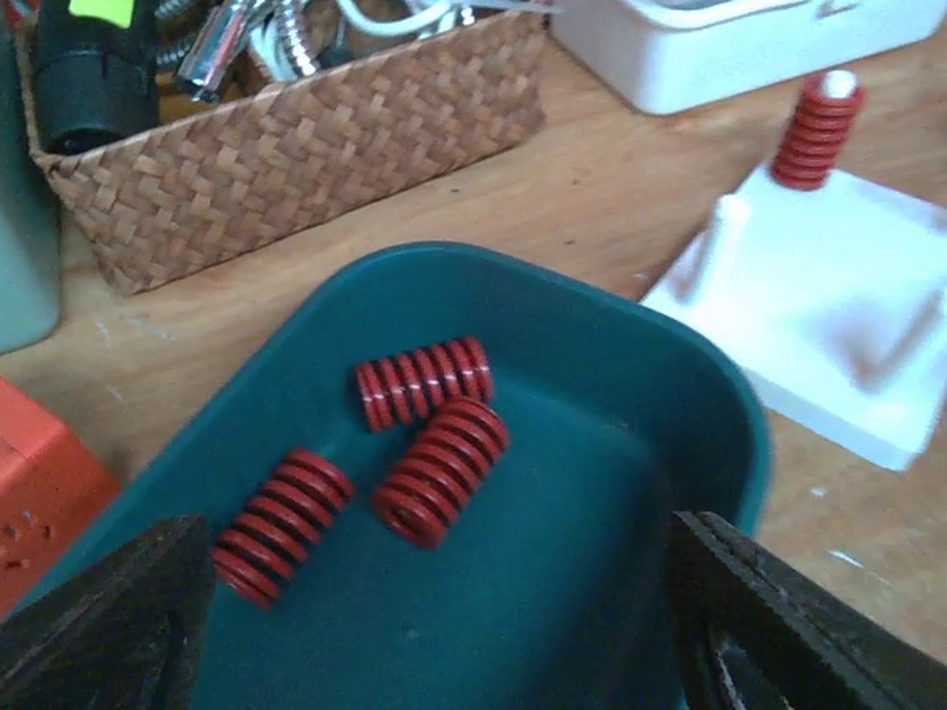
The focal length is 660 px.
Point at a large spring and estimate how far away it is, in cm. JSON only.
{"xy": [406, 386], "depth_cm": 26.2}
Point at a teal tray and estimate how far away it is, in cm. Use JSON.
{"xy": [537, 609], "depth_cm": 22.7}
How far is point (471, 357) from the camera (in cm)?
26.7
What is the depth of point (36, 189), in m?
0.331
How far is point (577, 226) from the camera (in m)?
0.361
